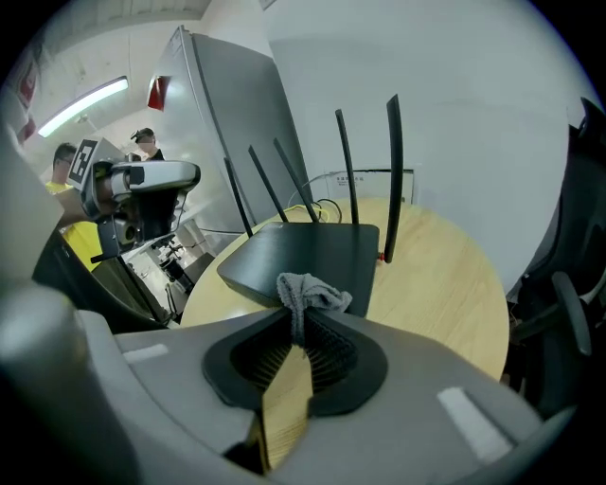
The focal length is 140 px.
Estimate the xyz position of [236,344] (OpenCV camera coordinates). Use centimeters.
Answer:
(-2.9, 4.7, 5.2)

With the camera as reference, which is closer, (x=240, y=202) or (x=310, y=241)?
(x=310, y=241)

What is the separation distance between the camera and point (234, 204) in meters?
0.45

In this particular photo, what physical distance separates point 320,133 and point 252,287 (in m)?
0.52

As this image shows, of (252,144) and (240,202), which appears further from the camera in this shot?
(252,144)

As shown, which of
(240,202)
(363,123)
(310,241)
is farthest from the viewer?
(363,123)

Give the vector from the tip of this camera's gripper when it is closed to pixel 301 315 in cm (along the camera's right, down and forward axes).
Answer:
(0.6, 0.5, -0.7)

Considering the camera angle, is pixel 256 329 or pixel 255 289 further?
pixel 255 289

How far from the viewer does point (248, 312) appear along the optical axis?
19.1cm

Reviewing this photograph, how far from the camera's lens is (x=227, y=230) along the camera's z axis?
565mm

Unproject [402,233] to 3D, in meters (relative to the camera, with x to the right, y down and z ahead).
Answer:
(0.199, -0.011, 0.250)

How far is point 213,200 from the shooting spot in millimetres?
492

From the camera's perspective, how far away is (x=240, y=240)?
15.94 inches

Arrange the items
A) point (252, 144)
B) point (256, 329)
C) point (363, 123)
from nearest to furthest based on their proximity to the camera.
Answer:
point (256, 329) → point (363, 123) → point (252, 144)

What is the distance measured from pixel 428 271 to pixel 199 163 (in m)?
0.68

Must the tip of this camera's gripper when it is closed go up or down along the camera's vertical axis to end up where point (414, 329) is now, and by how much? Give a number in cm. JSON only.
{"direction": "down", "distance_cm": 4.5}

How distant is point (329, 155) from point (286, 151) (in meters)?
0.30

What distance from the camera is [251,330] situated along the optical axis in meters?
0.07

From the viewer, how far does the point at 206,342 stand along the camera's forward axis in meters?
0.05

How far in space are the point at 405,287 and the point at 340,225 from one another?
0.14 meters

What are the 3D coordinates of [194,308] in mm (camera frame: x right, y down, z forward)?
(-203, 131, 216)

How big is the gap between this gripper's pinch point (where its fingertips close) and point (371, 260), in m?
0.11

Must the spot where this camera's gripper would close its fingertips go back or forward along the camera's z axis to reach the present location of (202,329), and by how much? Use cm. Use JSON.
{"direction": "back", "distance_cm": 4.9}

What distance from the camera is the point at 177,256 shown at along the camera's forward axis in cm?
201.4

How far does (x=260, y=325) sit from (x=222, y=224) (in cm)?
58.6

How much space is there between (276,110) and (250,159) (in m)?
0.33

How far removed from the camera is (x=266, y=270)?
0.645ft
